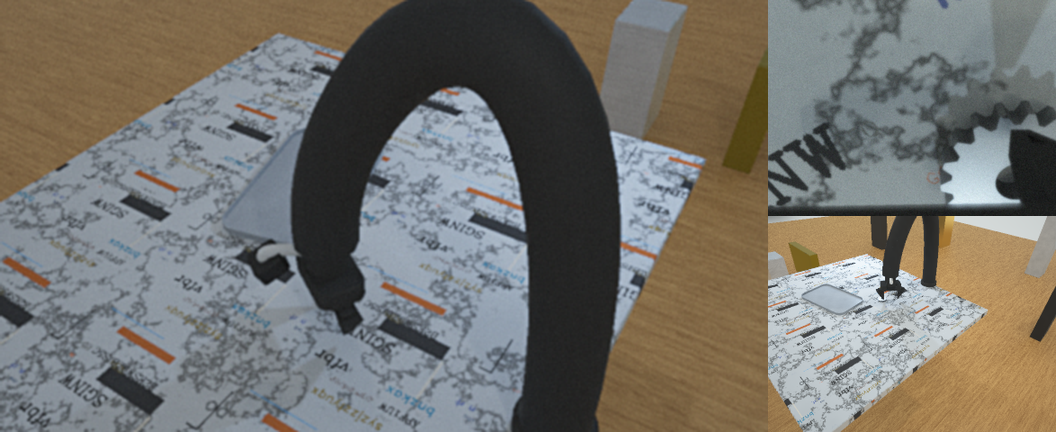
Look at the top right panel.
Is the point at (1012, 183) more than 9cm from where the picture was taken?

yes

Along the viewing direction, how far away is the gear located at (992, 152), in cm?

12.1cm

please estimate depth for the point at (898, 52)
I need it in cm.

11.7cm

